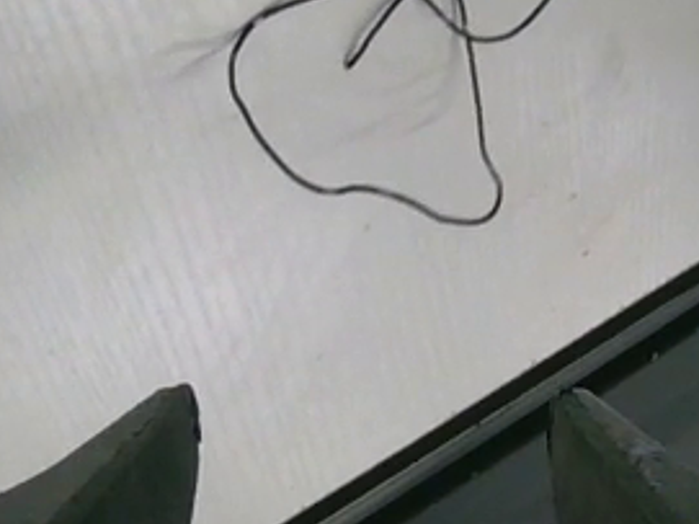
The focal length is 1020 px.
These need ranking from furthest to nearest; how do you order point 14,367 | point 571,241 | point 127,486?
point 571,241, point 14,367, point 127,486

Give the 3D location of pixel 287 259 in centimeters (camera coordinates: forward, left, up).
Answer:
(28.4, 1.7, 0.1)

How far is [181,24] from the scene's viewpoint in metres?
0.230

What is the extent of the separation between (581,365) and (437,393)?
7.5cm

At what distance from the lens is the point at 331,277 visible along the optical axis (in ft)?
0.972

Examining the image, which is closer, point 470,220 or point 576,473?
point 576,473

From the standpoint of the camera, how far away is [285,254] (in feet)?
0.925

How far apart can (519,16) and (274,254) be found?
0.314 ft

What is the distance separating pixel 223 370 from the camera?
291 millimetres

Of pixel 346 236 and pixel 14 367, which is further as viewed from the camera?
pixel 346 236

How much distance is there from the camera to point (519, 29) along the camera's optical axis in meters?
0.287

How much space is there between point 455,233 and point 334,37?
0.280 feet

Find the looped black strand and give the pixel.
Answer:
(403, 109)

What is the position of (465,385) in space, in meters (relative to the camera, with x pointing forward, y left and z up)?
(0.360, -0.042, -0.044)

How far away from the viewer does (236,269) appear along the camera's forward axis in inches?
10.82

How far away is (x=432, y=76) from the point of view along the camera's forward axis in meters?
0.279

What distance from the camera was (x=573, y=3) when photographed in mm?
293

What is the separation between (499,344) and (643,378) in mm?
96
